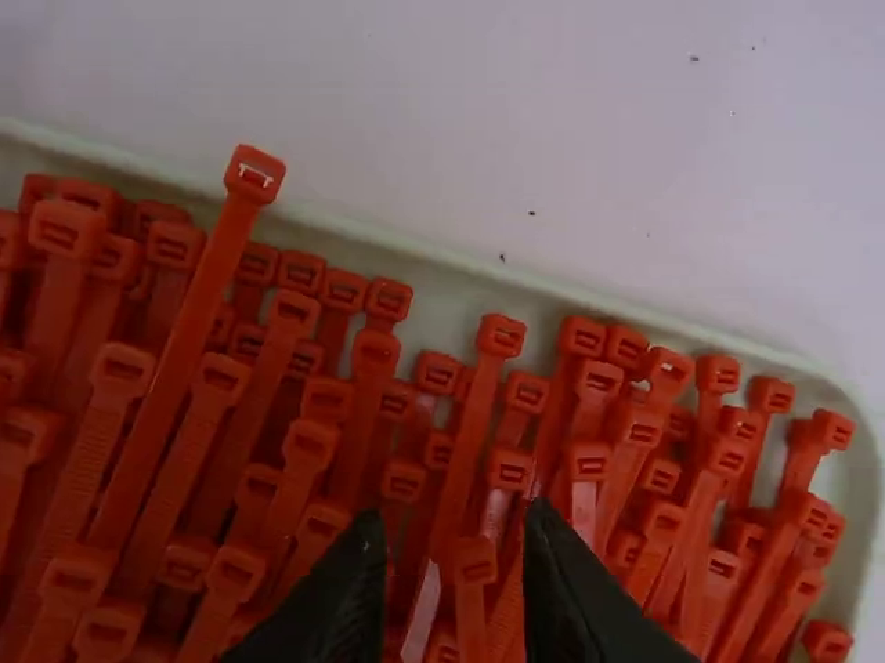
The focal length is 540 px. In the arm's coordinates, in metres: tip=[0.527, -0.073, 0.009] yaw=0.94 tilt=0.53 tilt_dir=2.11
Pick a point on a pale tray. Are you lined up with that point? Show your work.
Pale tray: at (445, 296)
Going straight down, the gripper lands at: (437, 504)
Offset right in the picture: about 0.003 m
Offset up in the picture: about 0.044 m
Picture right, in the arm's axes = (cos(yaw), sin(yaw)) = (cos(0.94), sin(0.94)) = (0.590, 0.808)
Picture up, in the arm's axes = (-sin(yaw), cos(yaw)) = (-0.808, 0.590)
Move = offset right * picture right + offset up * picture up = 0.003 * (0.590, 0.808) + 0.044 * (-0.808, 0.590) = (-0.034, 0.028) m
New position = tip + move = (0.527, -0.073) + (-0.034, 0.028) = (0.493, -0.045) m
Distance to move = sqrt((-0.034)^2 + 0.028^2) = 0.044 m
Lined up (within 0.02 m)? 0.044 >= 0.02, so no
